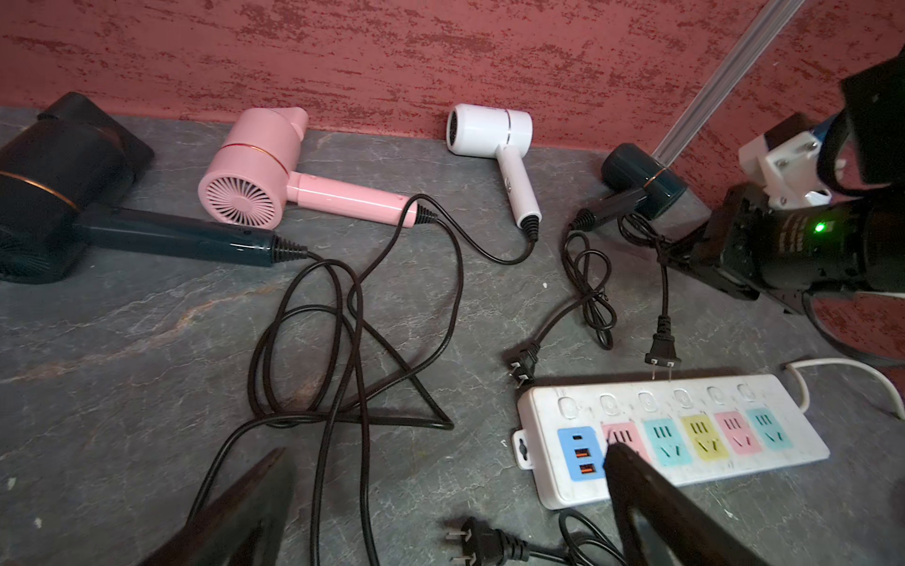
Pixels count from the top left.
If each object's y is its pixel distance from the top edge of the image, which is farther from zero, the black plug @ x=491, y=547 or the white power strip?
Answer:
the black plug
If someone pokes the right side of the white power strip from the camera's perspective, does it slide farther or closer with respect to the black plug?
Answer:
closer
To slide the white power strip away from the black plug, which way do I push it, right or left, from the camera's view?
Answer:
right
If the photo is trimmed a little at a time from the bottom, which of the black plug or the white power strip gets cut off first?
Answer:
the black plug
